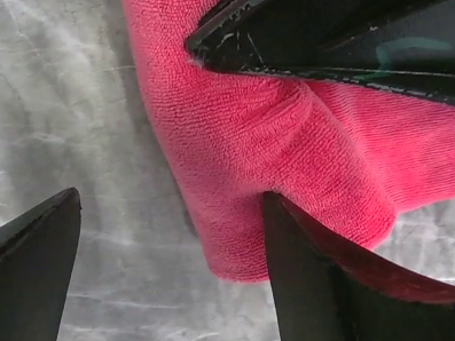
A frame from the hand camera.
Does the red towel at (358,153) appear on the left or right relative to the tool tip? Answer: Right.
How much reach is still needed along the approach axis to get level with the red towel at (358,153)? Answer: About 2.4 cm.
